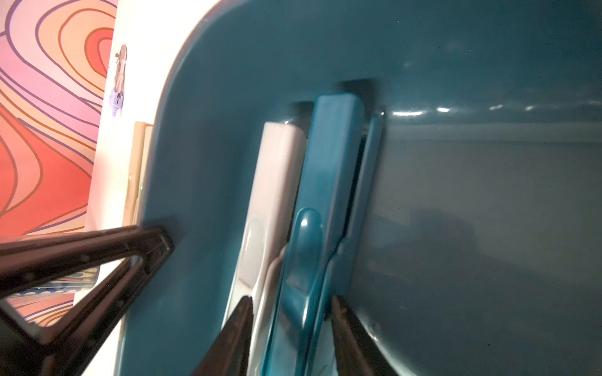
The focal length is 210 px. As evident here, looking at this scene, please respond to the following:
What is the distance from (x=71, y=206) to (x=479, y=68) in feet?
1.933

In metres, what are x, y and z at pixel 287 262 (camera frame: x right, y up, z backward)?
(-0.003, -0.036, -0.110)

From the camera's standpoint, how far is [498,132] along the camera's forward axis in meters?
0.081

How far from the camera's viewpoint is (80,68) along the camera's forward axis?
38.8 cm

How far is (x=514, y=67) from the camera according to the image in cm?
6.6

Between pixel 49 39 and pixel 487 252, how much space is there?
2.041 ft

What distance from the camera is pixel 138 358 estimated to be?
0.396 ft

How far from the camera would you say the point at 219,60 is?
99mm

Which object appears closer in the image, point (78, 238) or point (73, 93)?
point (78, 238)

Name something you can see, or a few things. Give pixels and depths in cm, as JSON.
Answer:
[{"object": "dark teal pruning pliers", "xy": [332, 163], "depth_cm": 9.9}, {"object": "grey pliers", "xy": [280, 169], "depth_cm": 11.3}]

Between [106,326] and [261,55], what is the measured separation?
141mm

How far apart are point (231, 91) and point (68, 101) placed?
1.545 feet

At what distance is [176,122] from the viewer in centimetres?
11.5

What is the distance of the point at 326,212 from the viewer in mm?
100

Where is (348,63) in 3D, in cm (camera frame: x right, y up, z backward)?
(2.3, 4.7, -8.6)

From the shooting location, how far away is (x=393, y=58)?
77 mm

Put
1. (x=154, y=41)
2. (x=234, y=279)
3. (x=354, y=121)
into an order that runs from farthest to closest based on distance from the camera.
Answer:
1. (x=154, y=41)
2. (x=234, y=279)
3. (x=354, y=121)

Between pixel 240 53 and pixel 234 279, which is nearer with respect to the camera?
pixel 240 53
